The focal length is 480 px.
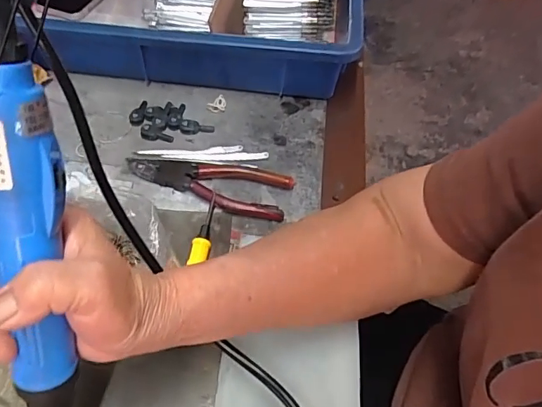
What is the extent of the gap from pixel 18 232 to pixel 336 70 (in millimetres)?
339

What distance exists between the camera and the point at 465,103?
4.470 feet

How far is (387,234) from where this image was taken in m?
0.32

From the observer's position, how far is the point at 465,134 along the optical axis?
1.30 metres

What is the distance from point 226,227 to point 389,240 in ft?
0.48

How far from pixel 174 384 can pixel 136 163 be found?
19.7 centimetres

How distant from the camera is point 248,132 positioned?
1.562ft

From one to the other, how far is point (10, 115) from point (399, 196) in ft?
0.78

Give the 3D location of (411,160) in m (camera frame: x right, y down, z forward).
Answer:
(0.353, -0.117, 1.280)

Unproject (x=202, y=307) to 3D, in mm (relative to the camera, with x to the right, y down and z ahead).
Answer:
(-40, 58, 274)

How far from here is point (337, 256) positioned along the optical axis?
306 millimetres

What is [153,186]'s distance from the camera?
0.43m

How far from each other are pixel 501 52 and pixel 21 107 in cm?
152.2

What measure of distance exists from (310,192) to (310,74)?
0.389 feet

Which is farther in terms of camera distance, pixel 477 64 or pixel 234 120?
pixel 477 64

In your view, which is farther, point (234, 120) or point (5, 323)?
point (234, 120)

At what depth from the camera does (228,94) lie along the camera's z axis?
1.642 ft

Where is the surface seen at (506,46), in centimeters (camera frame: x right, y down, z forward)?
(67.4, -46.3, 145.3)

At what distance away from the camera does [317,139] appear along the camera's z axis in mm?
475

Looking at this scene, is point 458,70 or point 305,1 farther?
point 458,70

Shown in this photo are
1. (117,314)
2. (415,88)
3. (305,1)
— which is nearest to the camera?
(117,314)

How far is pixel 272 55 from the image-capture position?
17.38 inches

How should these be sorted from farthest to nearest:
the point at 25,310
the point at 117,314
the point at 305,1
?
the point at 305,1
the point at 117,314
the point at 25,310
